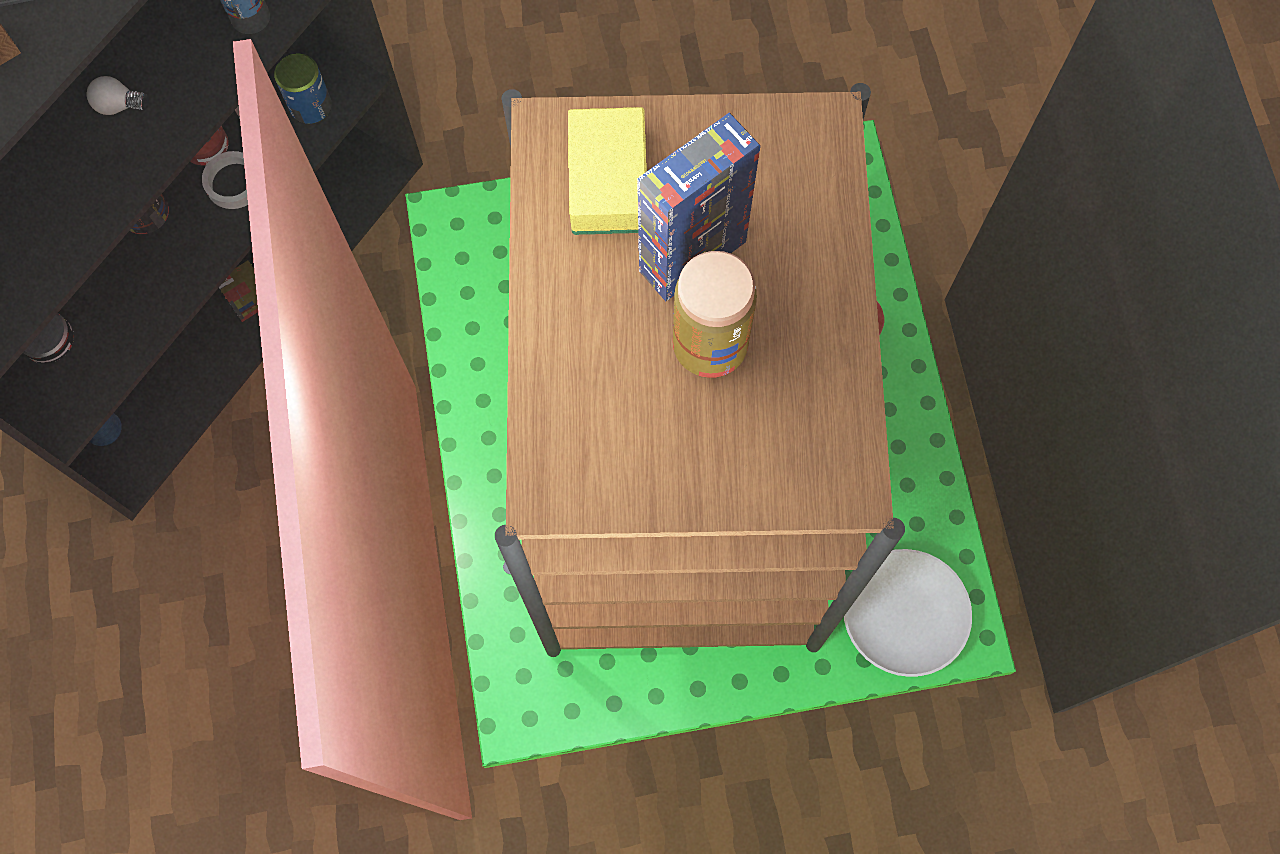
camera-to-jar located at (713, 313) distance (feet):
3.5
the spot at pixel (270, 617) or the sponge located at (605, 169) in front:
sponge located at (605, 169)
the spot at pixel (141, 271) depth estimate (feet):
7.6
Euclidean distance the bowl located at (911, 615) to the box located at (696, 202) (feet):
2.7
